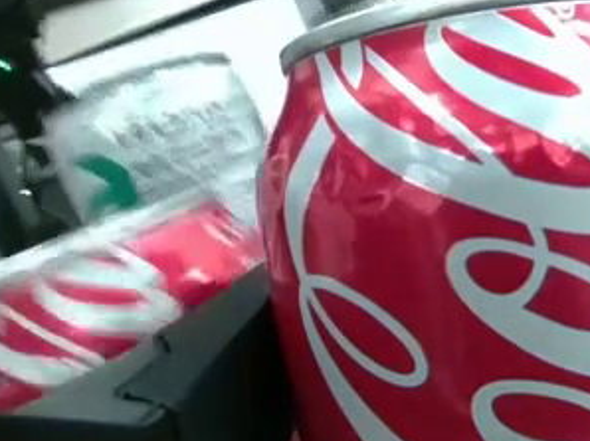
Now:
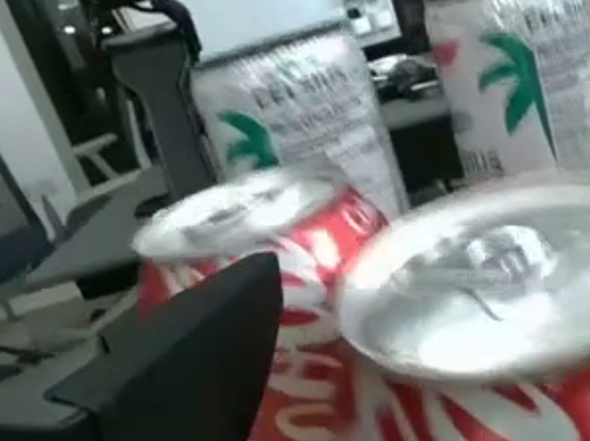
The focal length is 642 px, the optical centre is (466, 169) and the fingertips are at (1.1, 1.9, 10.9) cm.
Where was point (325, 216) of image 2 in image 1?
[180, 226]
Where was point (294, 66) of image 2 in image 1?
[157, 97]
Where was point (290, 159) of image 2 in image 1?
[157, 198]
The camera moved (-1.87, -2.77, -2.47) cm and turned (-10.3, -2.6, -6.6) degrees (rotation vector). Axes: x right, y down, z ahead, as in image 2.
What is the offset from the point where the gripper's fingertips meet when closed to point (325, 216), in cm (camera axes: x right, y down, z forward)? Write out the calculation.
Same point in image 1: (180, 226)
Lens distortion: small
Without the rotation = (180, 226) rotated by (10.3, 2.6, 6.6) degrees = (215, 79)
Parallax in y = 79 - 216 = -137 px
Pixels from centre = 79 - 169 = -90 px
Depth = (focal length * move down - pixels from centre * move ahead) / parallax = (642 * (-2.77) - (-90) * (-2.47)) / (-137) = (-1778.34 - 222.3) / (-137) = -2000.64 / (-137) = 14.6 cm
Right of the camera = (x - centre x) * depth / focal length = (325 - 466) * 14.6 / 642 = -3.2 cm
Down from the camera = (y - centre y) * depth / focal length = (216 - 169) * 14.6 / 642 = 1.1 cm
Offset = (right, down, depth) - fingertips = (-3.2, 1.1, 14.6) - (1.1, 1.9, 10.9) = (-4.3, -0.8, 3.7) cm
Between the fingers? no
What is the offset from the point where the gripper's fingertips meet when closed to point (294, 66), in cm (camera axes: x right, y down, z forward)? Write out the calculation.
Same point in image 1: (157, 97)
Lens distortion: small
Without the rotation = (157, 97) rotated by (10.3, 2.6, 6.6) degrees = (197, -55)
Parallax in y = -55 - 66 = -121 px
Pixels from centre = -55 - 169 = -224 px
Depth = (focal length * move down - pixels from centre * move ahead) / parallax = (642 * (-2.77) - (-224) * (-2.47)) / (-121) = (-1778.34 - 553.28) / (-121) = -2331.62 / (-121) = 19.3 cm
Right of the camera = (x - centre x) * depth / focal length = (294 - 466) * 19.3 / 642 = -5.2 cm
Down from the camera = (y - centre y) * depth / focal length = (66 - 169) * 19.3 / 642 = -3.1 cm
Offset = (right, down, depth) - fingertips = (-5.2, -3.1, 19.3) - (1.1, 1.9, 10.9) = (-6.3, -5.0, 8.4) cm
Between the fingers? no
